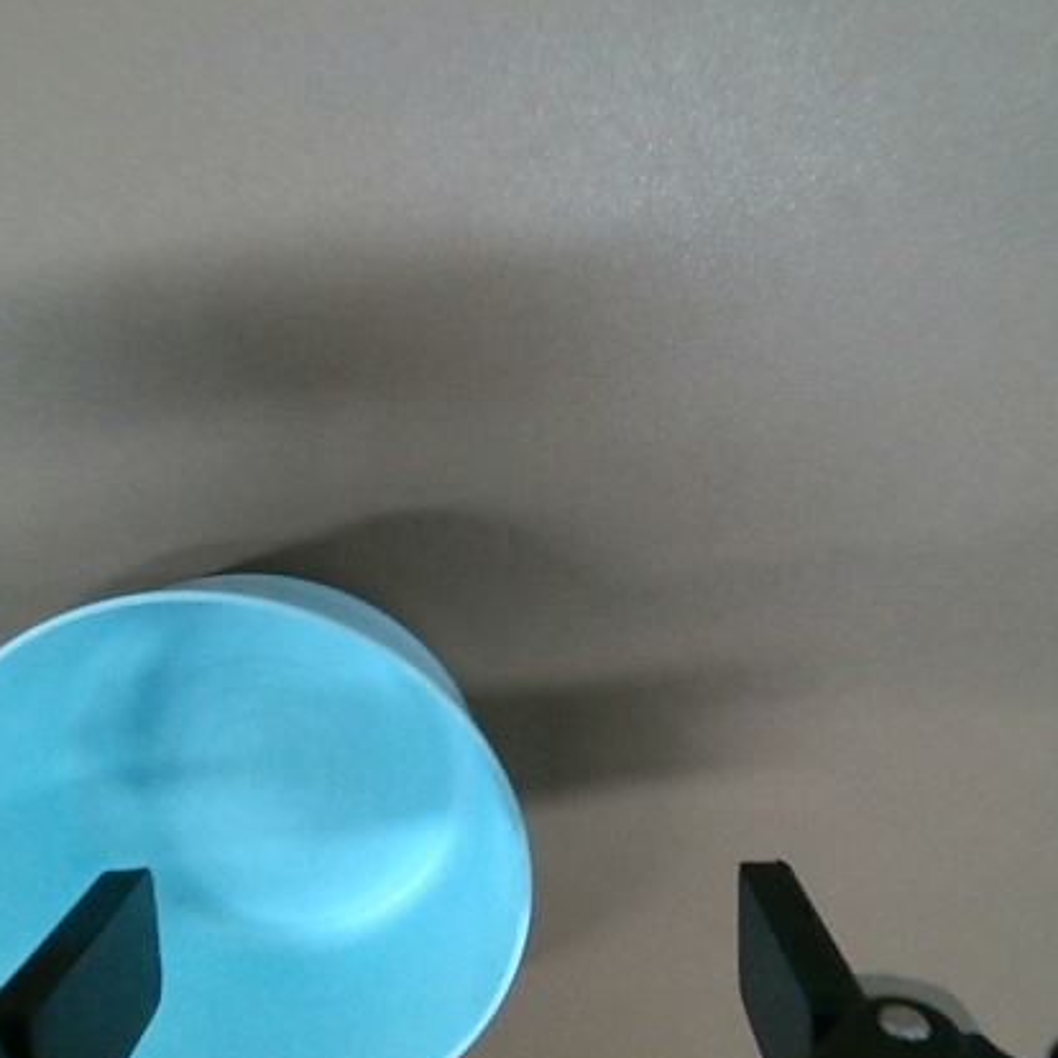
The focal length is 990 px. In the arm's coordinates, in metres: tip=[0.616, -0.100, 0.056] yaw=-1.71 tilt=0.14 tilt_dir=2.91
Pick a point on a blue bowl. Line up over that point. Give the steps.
Blue bowl: pixel (215, 844)
Going straight down, the gripper lands at: (466, 729)
Gap right in the image ≈ -0.061 m
Gap up in the image ≈ -0.032 m
Image right, in the arm's axes = (cos(yaw), sin(yaw)) = (cos(-1.71), sin(-1.71)) = (-0.139, -0.990)
Image up, in the arm's axes = (-sin(yaw), cos(yaw)) = (0.990, -0.139)
Move = gap right × image right + gap up × image up = -0.061 × (-0.139, -0.990) + (-0.032) × (0.990, -0.139) = (-0.023, 0.065) m
Target = tip + move = (0.616, -0.100) + (-0.023, 0.065) = (0.593, -0.035) m
Length of the move = √((-0.023)² + 0.065²) = 0.069 m
Lined up to begin with (within 0.02 m)? 0.069 ≥ 0.02, so no
